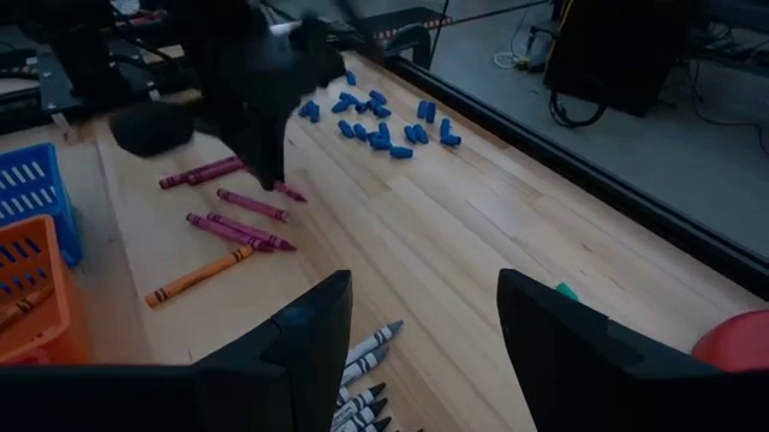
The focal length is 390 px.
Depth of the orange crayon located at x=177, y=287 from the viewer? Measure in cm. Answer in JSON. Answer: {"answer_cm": 29.2}
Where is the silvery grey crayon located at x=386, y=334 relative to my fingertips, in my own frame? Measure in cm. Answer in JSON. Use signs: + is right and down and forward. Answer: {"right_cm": -1.3, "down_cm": 11.2, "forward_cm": 12.5}
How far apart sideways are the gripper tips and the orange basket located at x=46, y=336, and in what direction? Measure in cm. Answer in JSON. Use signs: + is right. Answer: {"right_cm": -19.3}
